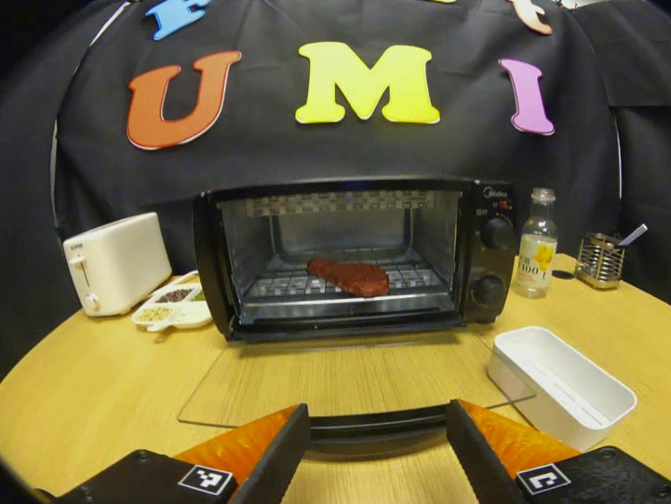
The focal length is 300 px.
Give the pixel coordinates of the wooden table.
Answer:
(69, 389)

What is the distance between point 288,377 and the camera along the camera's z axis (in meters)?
0.273

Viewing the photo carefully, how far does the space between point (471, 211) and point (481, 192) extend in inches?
0.99

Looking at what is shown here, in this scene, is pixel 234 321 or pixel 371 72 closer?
pixel 234 321

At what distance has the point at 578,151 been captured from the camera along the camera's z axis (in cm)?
62.7

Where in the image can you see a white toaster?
(115, 262)

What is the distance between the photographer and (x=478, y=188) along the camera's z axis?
0.862 ft

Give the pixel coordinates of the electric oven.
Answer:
[357, 254]

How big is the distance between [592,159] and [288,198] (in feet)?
3.099

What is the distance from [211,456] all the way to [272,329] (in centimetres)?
24.7

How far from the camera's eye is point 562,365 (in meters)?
0.191

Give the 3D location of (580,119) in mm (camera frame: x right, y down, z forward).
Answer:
(721, -508, 602)

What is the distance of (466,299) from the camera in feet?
0.977

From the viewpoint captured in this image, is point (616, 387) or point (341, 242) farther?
point (341, 242)

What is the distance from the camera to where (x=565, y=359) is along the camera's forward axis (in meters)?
0.189

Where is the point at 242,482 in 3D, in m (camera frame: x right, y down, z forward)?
(-0.035, 0.082, 0.066)

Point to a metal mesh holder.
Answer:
(599,261)

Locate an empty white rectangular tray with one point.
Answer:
[560,388]

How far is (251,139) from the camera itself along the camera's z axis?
1.970 ft

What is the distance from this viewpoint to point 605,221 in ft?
2.229

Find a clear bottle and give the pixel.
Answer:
(536,245)

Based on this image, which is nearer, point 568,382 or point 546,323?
point 568,382

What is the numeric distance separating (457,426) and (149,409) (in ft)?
0.943
